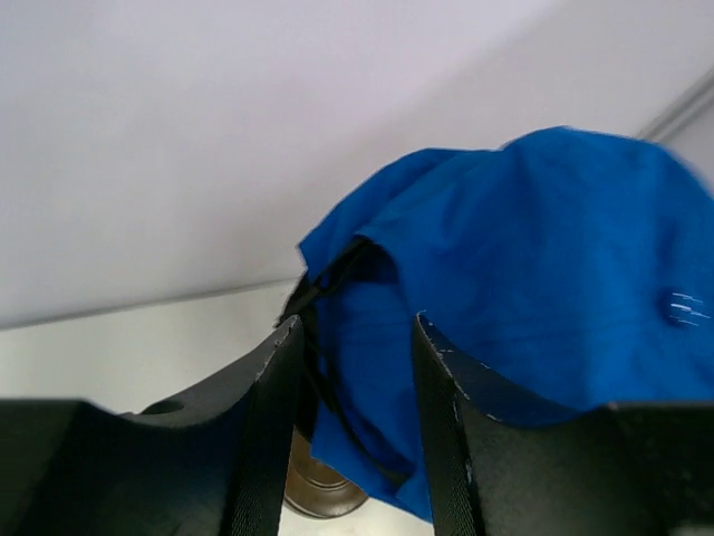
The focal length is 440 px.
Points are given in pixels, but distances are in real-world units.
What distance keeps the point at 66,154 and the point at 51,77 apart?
70 mm

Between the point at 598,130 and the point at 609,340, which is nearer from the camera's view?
the point at 609,340

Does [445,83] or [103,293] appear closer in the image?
[445,83]

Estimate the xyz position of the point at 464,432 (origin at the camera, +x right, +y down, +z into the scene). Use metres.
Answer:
(0.019, 0.028, 0.073)

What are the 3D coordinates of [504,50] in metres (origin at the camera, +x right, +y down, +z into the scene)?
(0.147, -0.209, 0.412)

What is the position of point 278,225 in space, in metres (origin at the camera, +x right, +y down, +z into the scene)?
(-0.088, -0.053, 0.522)

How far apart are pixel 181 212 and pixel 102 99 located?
15.0 centimetres

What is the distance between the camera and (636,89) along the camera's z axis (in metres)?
0.572

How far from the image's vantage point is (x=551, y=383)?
0.458ft

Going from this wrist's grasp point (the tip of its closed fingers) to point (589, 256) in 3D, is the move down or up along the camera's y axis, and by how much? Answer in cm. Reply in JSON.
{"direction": "up", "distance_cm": 2.2}

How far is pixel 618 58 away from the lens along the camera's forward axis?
1.620 ft

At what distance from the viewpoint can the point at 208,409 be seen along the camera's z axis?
0.073 m

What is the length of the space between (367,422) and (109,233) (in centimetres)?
35.9

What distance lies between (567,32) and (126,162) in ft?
1.415

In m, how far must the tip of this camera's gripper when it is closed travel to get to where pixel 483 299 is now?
0.052

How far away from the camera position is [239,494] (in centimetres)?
7.1

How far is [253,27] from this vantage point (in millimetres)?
297

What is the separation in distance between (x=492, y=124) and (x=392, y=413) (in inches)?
17.20

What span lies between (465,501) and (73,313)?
0.566 m

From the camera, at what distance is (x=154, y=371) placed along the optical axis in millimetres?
512

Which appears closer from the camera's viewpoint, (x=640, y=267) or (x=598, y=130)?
(x=640, y=267)

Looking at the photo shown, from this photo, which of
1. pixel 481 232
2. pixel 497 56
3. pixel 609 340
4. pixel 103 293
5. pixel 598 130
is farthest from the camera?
pixel 598 130

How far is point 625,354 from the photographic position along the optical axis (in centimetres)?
14.2

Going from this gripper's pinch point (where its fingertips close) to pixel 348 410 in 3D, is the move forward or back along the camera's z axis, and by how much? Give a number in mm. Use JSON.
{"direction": "forward", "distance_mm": 39}

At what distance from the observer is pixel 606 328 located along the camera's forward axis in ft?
0.464

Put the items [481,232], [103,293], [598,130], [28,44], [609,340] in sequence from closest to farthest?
[609,340] → [481,232] → [28,44] → [103,293] → [598,130]

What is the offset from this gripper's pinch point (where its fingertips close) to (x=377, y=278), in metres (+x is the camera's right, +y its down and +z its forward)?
(0.013, -0.014, 0.044)
